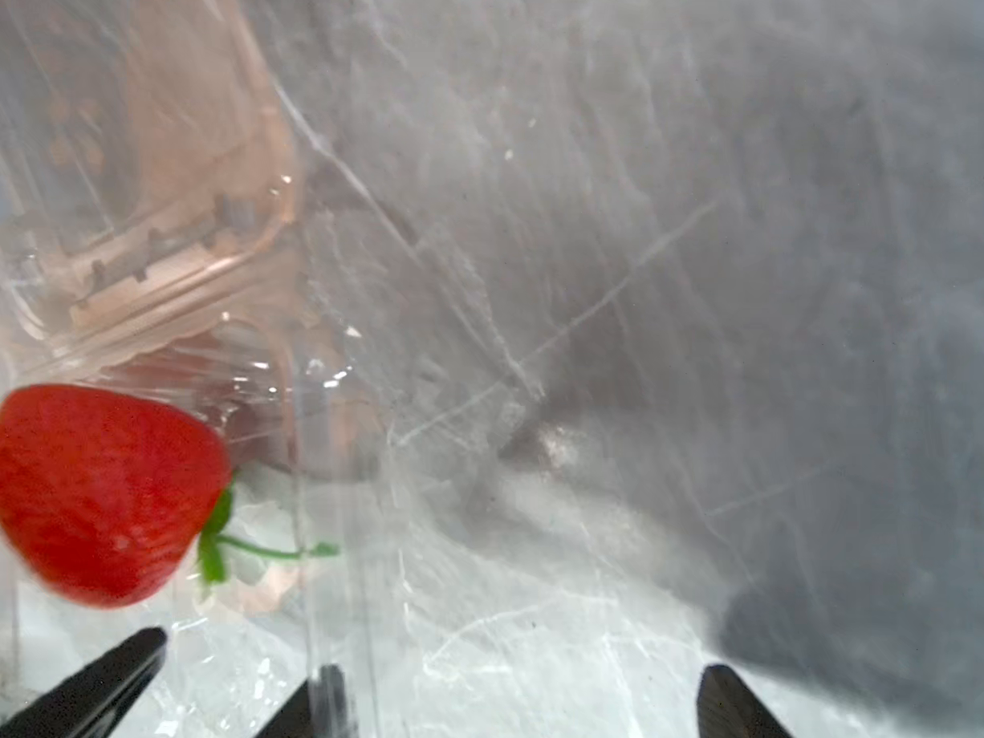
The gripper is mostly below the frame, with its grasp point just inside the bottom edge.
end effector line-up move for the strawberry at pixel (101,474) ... 8.5 centimeters to the left, 2.5 centimeters up
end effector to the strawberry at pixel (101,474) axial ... 2.6 centimeters
